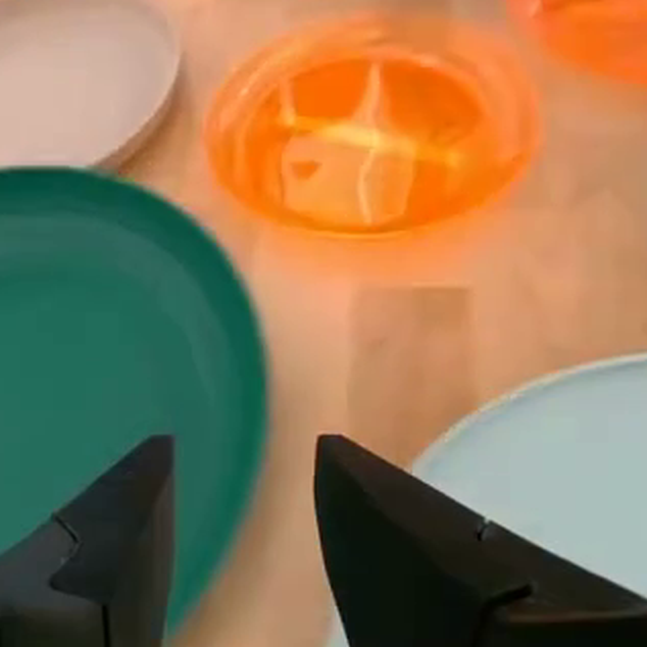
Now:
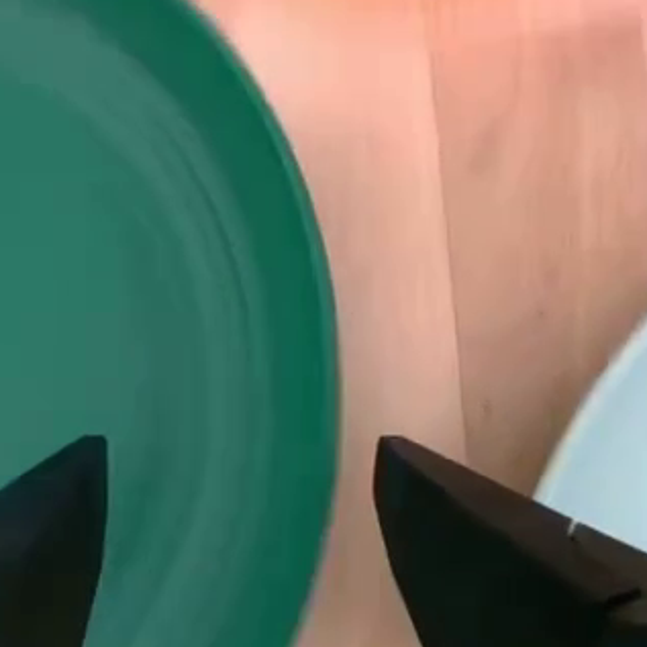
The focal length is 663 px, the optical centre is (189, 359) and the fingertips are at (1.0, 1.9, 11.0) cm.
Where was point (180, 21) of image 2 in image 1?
[209, 252]
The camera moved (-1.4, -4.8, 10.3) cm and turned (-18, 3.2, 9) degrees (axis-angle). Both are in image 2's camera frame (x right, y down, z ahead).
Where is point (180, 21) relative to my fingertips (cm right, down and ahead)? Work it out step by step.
Match in image 1: (209, 252)
Lens distortion: too large to triangulate
Depth by eye ~ 15.2 cm
Right of the camera = (x - centre x) * depth / focal length = (180 - 189) * 15.2 / 663 = -0.2 cm
Down from the camera = (y - centre y) * depth / focal length = (21 - 359) * 15.2 / 663 = -7.7 cm
From the fingertips = (right, down, depth) - fingertips = (-0.2, -7.7, 15.2) - (1.0, 1.9, 11.0) = (-1.2, -9.6, 4.2) cm
Between the fingers? no
